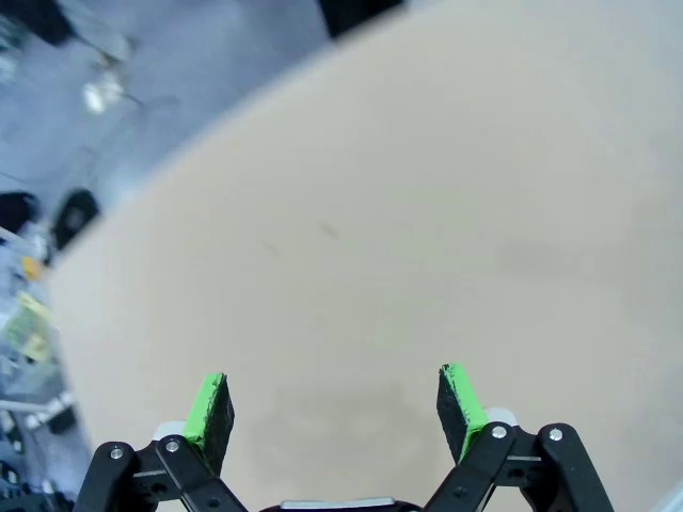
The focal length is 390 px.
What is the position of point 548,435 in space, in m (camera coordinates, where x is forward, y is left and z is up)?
(0.088, -0.059, -0.047)

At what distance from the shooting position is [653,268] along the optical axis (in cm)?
28.3

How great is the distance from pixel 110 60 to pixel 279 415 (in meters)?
2.543

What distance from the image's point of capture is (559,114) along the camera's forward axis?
326 millimetres

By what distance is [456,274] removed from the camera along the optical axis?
323 millimetres

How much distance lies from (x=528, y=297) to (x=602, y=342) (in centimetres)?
8.3

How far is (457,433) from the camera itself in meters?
0.110

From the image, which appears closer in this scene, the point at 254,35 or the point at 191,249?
the point at 191,249

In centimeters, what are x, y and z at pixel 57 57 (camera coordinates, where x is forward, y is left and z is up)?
(216.3, 217.0, 163.0)

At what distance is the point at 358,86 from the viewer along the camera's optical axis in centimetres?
36.9

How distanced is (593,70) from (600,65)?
0.016 metres

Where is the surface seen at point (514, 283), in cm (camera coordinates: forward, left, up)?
(31.0, -15.7, -1.6)

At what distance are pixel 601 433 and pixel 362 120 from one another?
36.8 cm

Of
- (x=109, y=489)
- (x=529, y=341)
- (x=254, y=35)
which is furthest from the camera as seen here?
(x=254, y=35)

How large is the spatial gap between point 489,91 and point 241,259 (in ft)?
0.973

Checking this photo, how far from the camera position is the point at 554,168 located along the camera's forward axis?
0.327m

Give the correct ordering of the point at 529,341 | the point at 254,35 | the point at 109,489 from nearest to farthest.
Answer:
the point at 109,489 < the point at 529,341 < the point at 254,35

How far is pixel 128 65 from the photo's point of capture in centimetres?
184.7

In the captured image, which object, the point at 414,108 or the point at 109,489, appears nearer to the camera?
the point at 109,489

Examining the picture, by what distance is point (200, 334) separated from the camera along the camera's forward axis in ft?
1.165

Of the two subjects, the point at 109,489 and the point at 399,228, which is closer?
the point at 109,489

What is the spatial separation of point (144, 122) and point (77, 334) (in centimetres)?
160.3

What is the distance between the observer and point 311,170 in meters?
0.368
